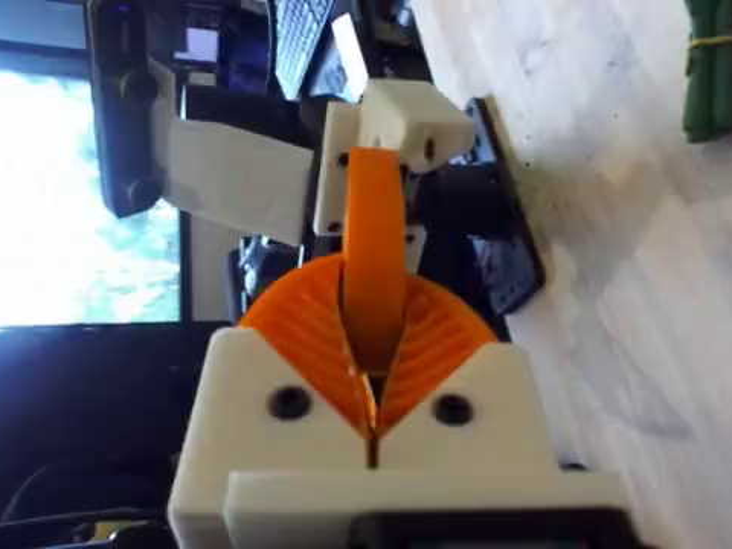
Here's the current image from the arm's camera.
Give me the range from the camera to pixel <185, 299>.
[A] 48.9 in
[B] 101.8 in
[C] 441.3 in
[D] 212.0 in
[B] 101.8 in
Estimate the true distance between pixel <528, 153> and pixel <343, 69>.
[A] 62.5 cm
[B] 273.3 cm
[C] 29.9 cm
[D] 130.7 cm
[A] 62.5 cm
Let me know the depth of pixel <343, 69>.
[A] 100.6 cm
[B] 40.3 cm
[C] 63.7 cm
[A] 100.6 cm
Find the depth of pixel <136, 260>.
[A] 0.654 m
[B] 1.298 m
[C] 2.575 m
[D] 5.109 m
[C] 2.575 m
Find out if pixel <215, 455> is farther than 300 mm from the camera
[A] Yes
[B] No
[B] No
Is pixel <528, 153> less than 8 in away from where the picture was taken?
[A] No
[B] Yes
[A] No
